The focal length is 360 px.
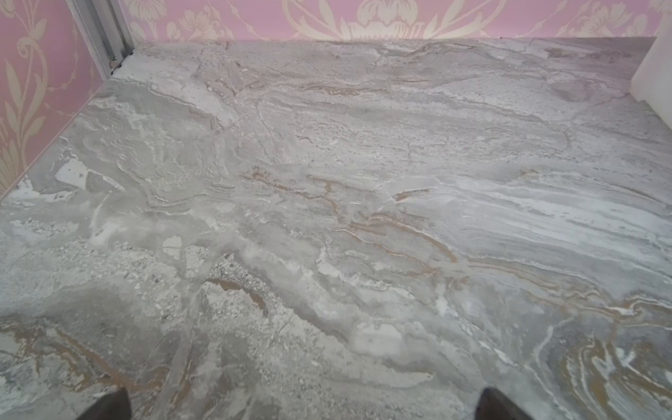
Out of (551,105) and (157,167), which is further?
(551,105)

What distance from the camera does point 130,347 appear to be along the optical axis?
6.43 inches

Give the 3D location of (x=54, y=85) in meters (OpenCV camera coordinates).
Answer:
(-0.293, -0.121, 0.343)

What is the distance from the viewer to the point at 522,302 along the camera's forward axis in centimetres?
18.5

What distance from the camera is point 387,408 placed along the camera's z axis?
0.15 meters

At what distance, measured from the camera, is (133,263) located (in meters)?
0.19

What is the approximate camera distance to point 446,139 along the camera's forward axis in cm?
26.9

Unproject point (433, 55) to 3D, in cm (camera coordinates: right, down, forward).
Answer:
(9.1, -13.8, 35.0)

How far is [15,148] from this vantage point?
11.93 inches

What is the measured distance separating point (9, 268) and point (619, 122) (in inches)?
16.33

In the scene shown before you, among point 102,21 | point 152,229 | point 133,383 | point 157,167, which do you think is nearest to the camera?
point 133,383

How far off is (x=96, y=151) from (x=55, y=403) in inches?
6.86

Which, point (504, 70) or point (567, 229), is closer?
point (567, 229)

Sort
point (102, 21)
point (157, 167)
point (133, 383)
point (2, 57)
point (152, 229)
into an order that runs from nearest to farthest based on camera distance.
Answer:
point (133, 383)
point (152, 229)
point (157, 167)
point (2, 57)
point (102, 21)

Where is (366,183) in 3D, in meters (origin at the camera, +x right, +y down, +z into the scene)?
(0.018, -0.017, 0.238)

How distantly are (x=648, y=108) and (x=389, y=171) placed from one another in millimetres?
210

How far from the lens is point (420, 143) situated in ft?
0.87

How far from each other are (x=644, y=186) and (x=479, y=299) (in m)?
0.14

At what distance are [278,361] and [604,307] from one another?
0.513ft

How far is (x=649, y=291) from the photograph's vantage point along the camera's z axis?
0.626 ft

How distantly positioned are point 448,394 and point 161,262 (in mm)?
157

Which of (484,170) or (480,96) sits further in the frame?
(480,96)

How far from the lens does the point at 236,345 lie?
16.6 centimetres
